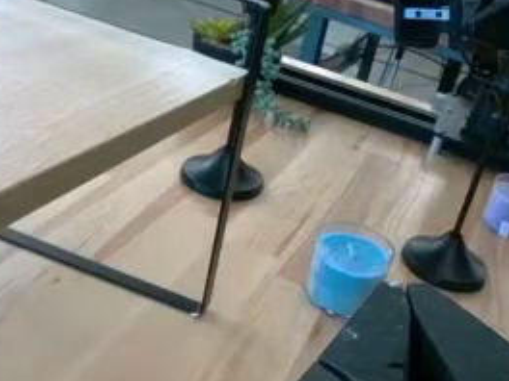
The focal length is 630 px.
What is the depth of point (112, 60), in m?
0.27
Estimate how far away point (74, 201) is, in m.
0.44
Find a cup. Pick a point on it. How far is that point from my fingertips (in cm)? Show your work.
Where the fingertips would meet: pixel (402, 324), depth ≈ 11.0 cm
Cup: pixel (351, 260), depth ≈ 40.3 cm
Forward = object depth − fingertip depth = 40.3 − 11.0 = 29.3 cm
Right of the fingertips ≈ -0.6 cm
Down from the fingertips ≈ 1.0 cm
Distance = √(forward² + right² + down²) = √(29.3² + (-0.6)² + 1.0²) = 29.3 cm
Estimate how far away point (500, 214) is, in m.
0.59
